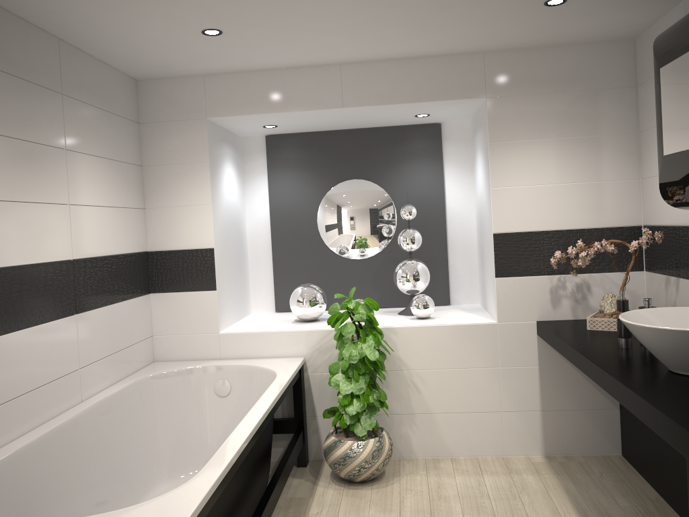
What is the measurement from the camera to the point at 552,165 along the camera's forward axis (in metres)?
3.66

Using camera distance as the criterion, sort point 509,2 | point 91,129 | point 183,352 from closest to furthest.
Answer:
1. point 509,2
2. point 91,129
3. point 183,352

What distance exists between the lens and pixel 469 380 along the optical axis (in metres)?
3.75

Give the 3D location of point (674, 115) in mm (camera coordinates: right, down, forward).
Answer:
(1426, -533, 2576)

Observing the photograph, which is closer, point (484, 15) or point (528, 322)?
point (484, 15)

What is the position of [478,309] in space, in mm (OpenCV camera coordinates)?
(968, 508, 4301)

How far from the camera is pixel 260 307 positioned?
4727mm

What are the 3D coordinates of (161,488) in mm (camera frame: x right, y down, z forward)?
(-1063, 1446, 3458)

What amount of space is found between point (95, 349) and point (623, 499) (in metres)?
2.90

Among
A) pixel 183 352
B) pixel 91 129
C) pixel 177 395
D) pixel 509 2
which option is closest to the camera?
pixel 509 2

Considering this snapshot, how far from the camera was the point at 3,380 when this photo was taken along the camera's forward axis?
2467 millimetres

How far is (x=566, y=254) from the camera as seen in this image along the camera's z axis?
12.0 feet

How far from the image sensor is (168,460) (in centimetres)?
357

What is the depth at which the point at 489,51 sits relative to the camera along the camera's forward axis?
12.1ft

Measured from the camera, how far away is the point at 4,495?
2286 millimetres

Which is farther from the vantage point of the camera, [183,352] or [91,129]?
[183,352]

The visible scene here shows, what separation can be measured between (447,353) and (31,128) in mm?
2624

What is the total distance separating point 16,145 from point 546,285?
9.76ft

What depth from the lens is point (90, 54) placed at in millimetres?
3319

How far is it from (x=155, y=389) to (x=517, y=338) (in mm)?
2234

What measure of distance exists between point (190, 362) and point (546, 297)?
2290 millimetres

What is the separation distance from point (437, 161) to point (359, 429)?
2106 millimetres

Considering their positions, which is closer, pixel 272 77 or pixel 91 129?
pixel 91 129
